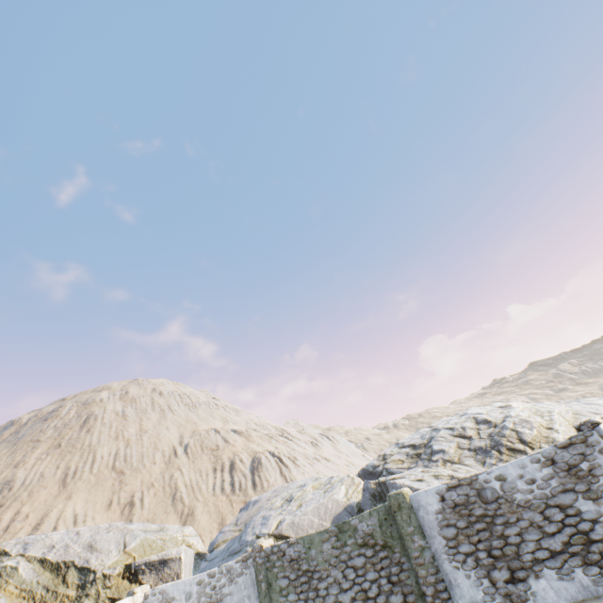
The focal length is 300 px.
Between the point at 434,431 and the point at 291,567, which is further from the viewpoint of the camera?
the point at 434,431

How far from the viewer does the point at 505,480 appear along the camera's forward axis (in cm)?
866

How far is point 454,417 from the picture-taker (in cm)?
2189

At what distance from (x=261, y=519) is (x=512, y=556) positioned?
447 inches

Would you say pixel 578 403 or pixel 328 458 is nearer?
pixel 578 403

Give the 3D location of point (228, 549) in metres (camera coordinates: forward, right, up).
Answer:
(15.25, -3.69, -12.56)

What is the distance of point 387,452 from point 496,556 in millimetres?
12715

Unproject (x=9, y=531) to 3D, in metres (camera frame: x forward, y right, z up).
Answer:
(31.80, -30.75, -24.29)

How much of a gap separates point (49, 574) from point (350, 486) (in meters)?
15.2

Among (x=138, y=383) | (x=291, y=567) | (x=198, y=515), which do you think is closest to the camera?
(x=291, y=567)

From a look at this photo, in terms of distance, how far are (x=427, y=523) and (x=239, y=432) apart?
5283cm

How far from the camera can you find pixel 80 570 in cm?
1433

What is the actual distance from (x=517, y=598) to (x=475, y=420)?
11.7m

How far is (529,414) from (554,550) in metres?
12.4

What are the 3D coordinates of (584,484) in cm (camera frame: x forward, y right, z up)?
(778, 730, -473)

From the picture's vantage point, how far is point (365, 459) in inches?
2840

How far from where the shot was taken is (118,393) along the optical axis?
71.6 metres

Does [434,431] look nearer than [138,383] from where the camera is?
Yes

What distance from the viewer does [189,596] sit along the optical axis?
479 inches

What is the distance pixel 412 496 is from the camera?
977 cm

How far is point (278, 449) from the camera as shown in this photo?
49.2m

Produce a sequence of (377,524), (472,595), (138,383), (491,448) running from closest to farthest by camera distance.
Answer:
(472,595)
(377,524)
(491,448)
(138,383)

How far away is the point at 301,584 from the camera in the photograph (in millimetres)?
10656
